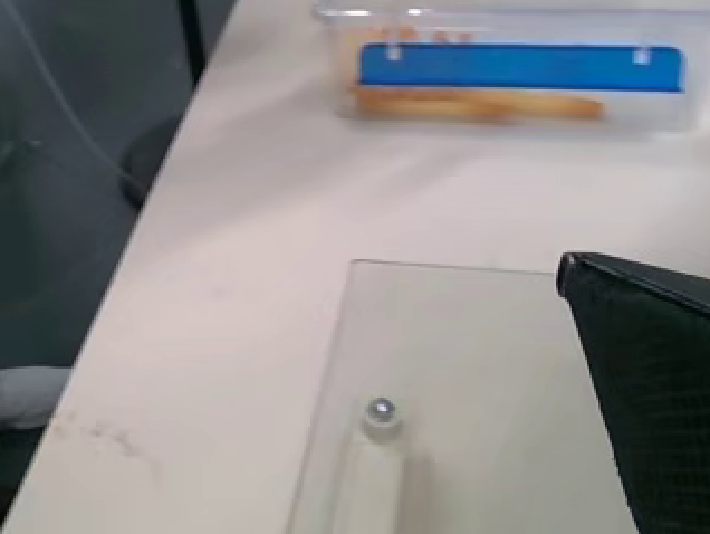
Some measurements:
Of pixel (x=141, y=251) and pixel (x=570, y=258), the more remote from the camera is pixel (x=141, y=251).
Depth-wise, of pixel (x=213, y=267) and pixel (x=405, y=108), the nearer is pixel (x=213, y=267).
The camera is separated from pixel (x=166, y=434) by 32.6 centimetres.
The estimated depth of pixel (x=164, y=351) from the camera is 35.7 centimetres.
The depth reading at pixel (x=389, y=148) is 46.2 centimetres.
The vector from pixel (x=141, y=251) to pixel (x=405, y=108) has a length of 15.8 centimetres.
